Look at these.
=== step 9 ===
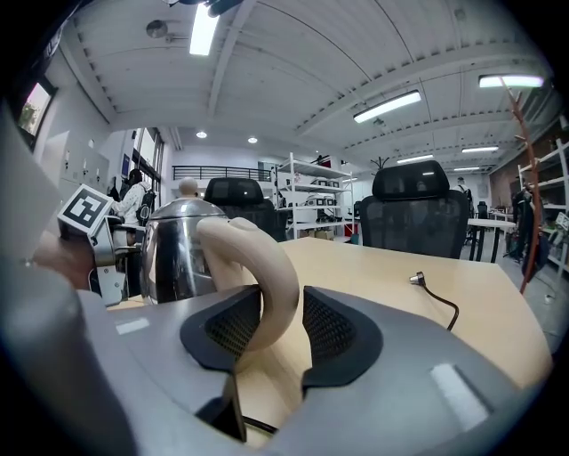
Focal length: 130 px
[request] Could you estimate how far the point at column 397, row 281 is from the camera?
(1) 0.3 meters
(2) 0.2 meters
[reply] 2
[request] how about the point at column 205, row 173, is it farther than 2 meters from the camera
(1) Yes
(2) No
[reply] 1
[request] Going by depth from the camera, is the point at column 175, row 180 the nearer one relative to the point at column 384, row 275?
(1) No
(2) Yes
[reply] 1
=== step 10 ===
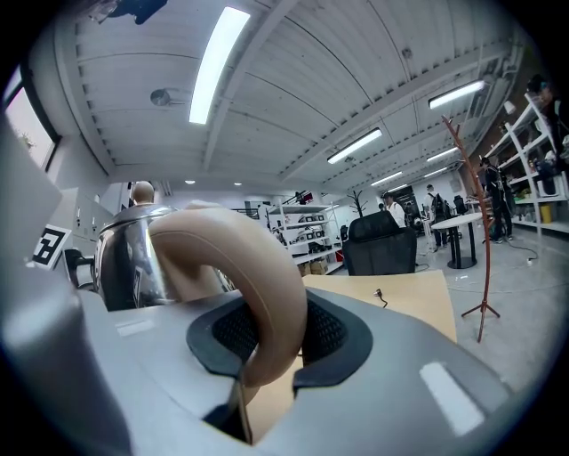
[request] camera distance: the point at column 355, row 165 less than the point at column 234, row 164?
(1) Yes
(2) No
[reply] 2
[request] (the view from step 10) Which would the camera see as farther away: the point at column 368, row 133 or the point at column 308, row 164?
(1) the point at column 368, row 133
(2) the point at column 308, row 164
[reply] 2
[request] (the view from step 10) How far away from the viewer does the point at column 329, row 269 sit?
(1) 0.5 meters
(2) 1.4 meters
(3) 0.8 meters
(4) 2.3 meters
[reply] 4
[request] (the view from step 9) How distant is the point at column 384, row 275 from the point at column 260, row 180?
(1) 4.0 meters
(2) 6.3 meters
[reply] 2
